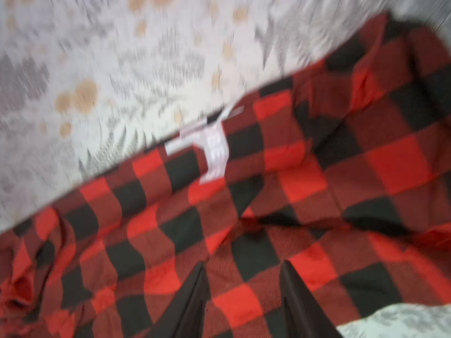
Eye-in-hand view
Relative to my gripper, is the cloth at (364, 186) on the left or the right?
right
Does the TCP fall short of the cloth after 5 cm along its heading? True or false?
true
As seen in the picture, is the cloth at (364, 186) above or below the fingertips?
above
